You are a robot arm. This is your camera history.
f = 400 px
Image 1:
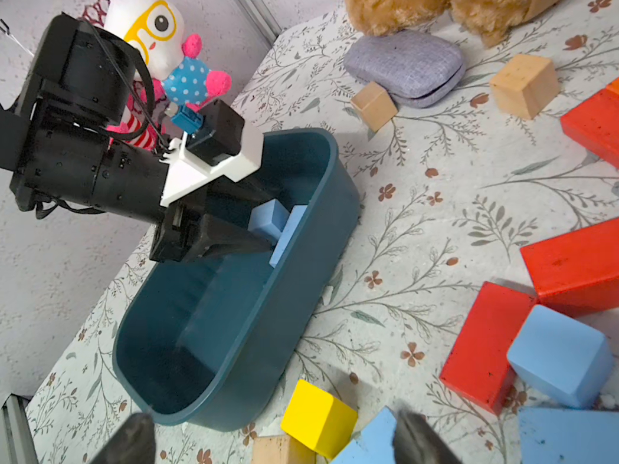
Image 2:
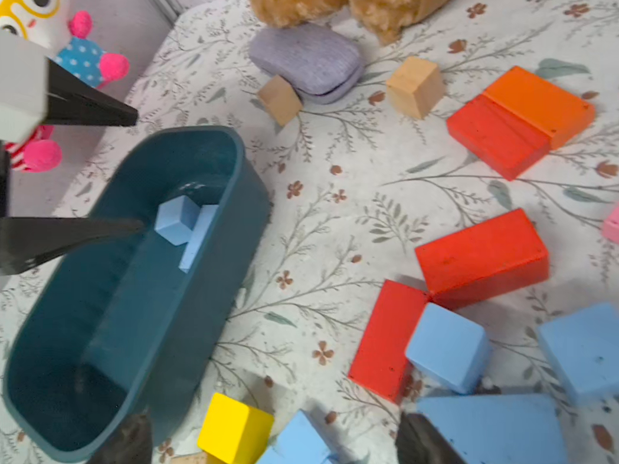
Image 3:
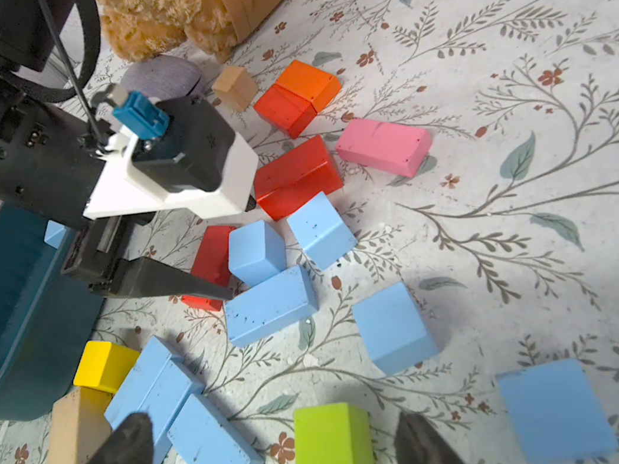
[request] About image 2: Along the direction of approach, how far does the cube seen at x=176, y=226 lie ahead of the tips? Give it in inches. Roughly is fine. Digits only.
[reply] 10
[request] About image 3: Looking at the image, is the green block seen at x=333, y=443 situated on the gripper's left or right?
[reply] right
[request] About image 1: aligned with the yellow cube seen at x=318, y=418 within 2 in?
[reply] No
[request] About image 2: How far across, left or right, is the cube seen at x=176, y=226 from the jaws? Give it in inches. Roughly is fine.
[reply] left by 4
